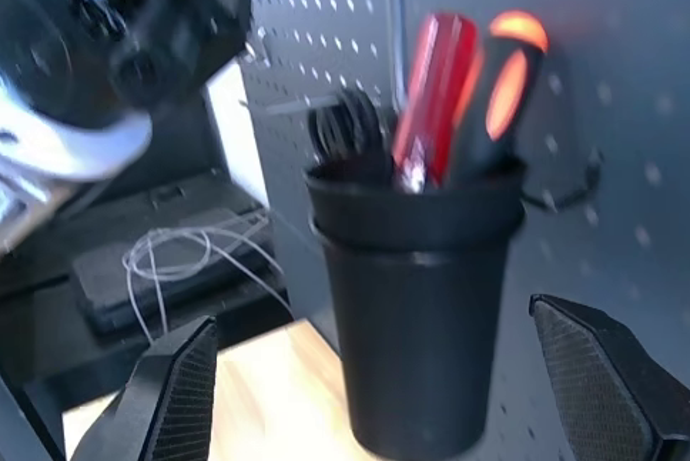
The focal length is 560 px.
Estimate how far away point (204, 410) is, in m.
0.115
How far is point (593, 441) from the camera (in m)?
0.100
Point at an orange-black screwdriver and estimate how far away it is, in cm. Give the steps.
Location: (506, 63)
Edge pixels: (463, 92), (522, 111)
Size in the image = sqrt((522 - 463)^2 + (111 - 92)^2) = 62 px
Actual size: about 2.2 cm
Distance from the camera = focal length * actual size / size in the image = 560 * 2.2 / 62 = 19.9 cm
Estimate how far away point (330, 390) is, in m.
0.562
